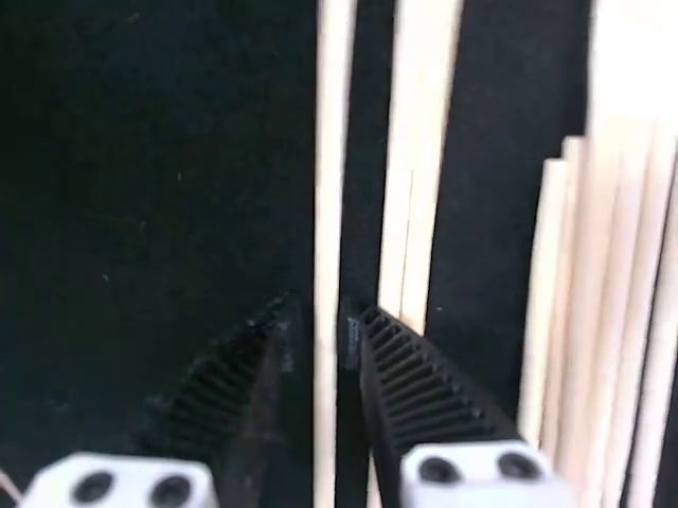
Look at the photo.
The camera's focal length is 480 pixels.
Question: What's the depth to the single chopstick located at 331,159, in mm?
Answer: 118 millimeters

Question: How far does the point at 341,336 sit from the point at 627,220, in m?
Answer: 0.075 meters

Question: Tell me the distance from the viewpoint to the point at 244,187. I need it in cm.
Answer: 12.1 centimeters

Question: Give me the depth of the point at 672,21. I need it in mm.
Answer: 103 millimeters

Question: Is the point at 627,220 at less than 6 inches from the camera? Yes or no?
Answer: yes

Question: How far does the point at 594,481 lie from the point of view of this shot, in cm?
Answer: 13.7 centimeters

